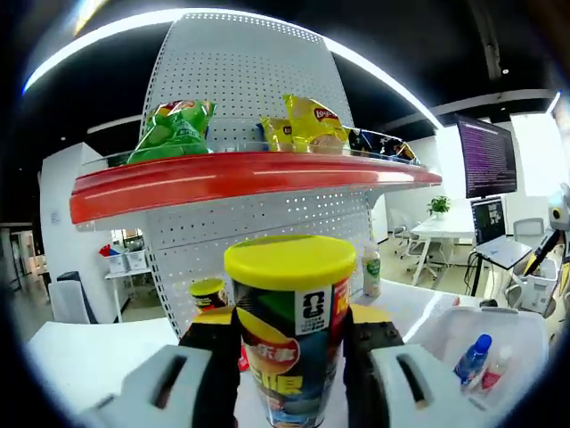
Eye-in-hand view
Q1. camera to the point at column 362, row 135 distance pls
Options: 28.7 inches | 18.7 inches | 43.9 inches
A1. 18.7 inches

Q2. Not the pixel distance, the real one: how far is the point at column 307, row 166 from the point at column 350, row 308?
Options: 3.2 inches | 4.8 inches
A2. 4.8 inches

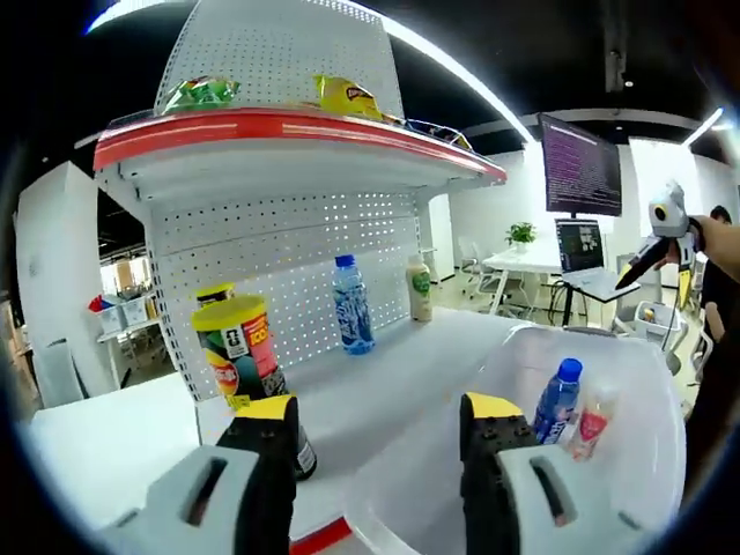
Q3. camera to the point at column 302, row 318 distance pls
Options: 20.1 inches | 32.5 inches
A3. 20.1 inches

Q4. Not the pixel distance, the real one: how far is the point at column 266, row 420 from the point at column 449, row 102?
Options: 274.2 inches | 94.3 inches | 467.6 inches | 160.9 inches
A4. 160.9 inches

